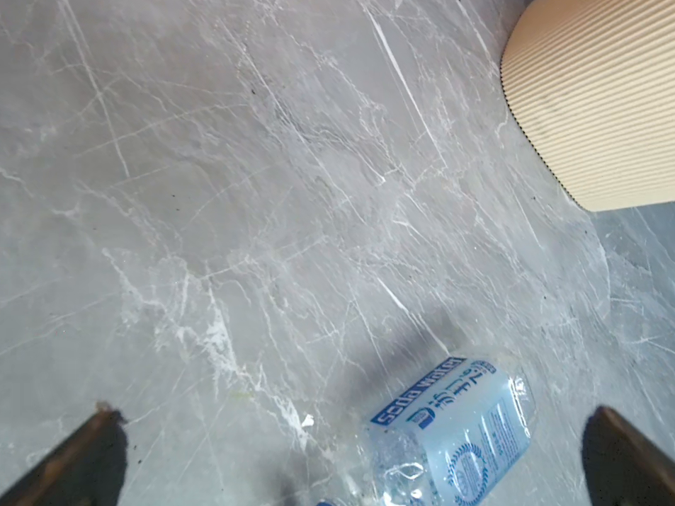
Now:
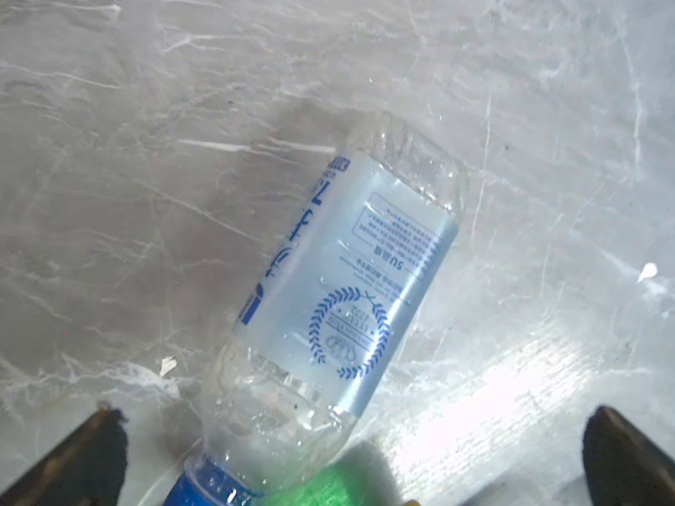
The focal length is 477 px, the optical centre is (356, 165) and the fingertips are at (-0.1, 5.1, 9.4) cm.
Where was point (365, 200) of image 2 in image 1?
[497, 400]
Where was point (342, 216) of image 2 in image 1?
[484, 400]
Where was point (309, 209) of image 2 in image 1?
[467, 381]
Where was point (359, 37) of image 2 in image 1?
[480, 290]
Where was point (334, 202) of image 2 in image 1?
[482, 388]
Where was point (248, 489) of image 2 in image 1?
out of view
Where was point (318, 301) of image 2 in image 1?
[462, 443]
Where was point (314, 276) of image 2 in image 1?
[464, 426]
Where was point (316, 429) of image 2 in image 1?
out of view
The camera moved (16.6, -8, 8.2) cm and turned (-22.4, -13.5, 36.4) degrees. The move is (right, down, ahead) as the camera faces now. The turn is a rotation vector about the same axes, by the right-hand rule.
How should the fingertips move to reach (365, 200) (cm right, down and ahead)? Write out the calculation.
In image 1: (497, 400)
Lens distortion: small
Without the rotation = (497, 400) rotated by (22.4, 13.5, -36.4) degrees = (675, 55)
Disparity in x = 675 - 365 = 310 px
Pixels from centre = 675 - 356 = 319 px
Depth = (focal length * move right - pixels from centre * move ahead) / disparity = (477 * 16.6 - 319 * 8.2) / 310 = (7918.2 - 2615.8) / 310 = 5302.4 / 310 = 17.1 cm
Right of the camera = (x - centre x) * depth / focal length = (365 - 356) * 17.1 / 477 = 0.3 cm
Down from the camera = (y - centre y) * depth / focal length = (200 - 165) * 17.1 / 477 = 1.3 cm
From the fingertips = (right, down, depth) - fingertips = (0.3, 1.3, 17.1) - (-0.1, 5.1, 9.4) = (0.4, -3.8, 7.7) cm
If I closed now, would that point be between the fingertips? no
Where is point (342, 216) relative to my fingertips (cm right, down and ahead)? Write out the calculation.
In image 1: (484, 400)
Lens distortion: small
Without the rotation = (484, 400) rotated by (22.4, 13.5, -36.4) degrees = (661, 63)
Disparity in x = 661 - 342 = 319 px
Pixels from centre = 661 - 356 = 305 px
Depth = (focal length * move right - pixels from centre * move ahead) / disparity = (477 * 16.6 - 305 * 8.2) / 319 = (7918.2 - 2501) / 319 = 5417.2 / 319 = 17.0 cm
Right of the camera = (x - centre x) * depth / focal length = (342 - 356) * 17.0 / 477 = -0.5 cm
Down from the camera = (y - centre y) * depth / focal length = (216 - 165) * 17.0 / 477 = 1.8 cm
From the fingertips = (right, down, depth) - fingertips = (-0.5, 1.8, 17.0) - (-0.1, 5.1, 9.4) = (-0.4, -3.3, 7.6) cm
If I closed now, would that point be between the fingertips? no
